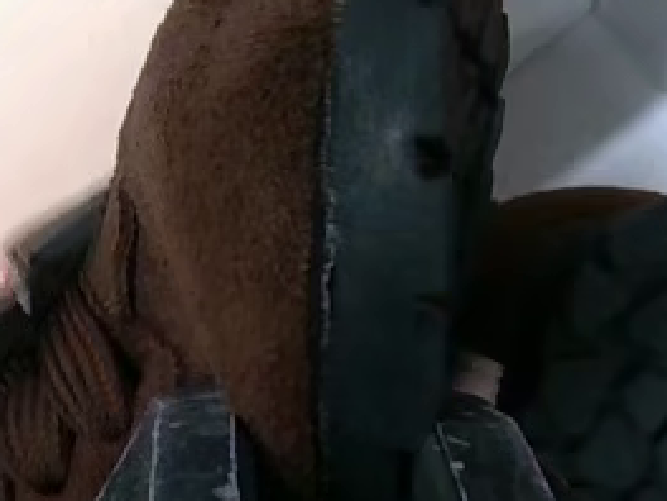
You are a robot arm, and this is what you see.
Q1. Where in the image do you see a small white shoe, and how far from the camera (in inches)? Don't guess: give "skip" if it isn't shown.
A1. skip

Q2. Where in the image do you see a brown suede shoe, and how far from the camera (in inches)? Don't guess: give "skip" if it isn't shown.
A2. (251,246), 3 inches

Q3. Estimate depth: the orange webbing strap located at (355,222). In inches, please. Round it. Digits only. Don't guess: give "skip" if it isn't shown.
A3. skip

